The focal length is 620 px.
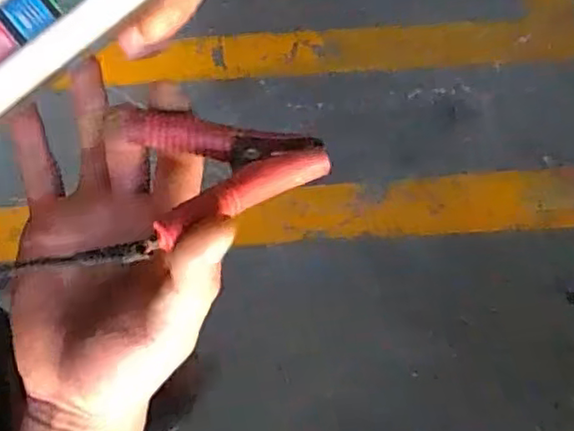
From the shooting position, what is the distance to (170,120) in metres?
0.27

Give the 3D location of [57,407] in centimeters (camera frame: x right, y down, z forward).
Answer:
(-10.8, 8.8, 29.4)

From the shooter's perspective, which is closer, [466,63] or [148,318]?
[148,318]

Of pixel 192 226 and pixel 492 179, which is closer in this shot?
pixel 192 226

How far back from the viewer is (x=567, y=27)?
1801mm

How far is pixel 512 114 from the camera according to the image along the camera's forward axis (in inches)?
63.41

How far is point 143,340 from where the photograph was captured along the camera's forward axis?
0.26 m

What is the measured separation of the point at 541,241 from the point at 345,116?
55.4 cm

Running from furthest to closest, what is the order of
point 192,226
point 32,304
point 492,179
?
point 492,179
point 32,304
point 192,226

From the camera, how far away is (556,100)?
1807 mm

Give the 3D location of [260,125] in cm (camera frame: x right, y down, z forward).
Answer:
(-7.1, -23.2, 158.6)

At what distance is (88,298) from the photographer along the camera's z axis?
292 millimetres

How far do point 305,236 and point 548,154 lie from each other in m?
0.63

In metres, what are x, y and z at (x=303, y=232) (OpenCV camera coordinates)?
(0.032, 0.035, 1.520)

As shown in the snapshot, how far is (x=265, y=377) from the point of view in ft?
4.71

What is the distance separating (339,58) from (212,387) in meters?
0.88

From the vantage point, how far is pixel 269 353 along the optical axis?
1455 mm

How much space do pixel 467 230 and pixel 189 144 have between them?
1339 mm

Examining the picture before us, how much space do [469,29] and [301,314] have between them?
87.2 centimetres

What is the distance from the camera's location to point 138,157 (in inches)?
11.62

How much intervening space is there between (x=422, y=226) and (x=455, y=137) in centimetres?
26.6

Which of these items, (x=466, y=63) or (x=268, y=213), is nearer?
(x=268, y=213)

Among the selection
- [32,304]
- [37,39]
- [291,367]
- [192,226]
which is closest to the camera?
[37,39]
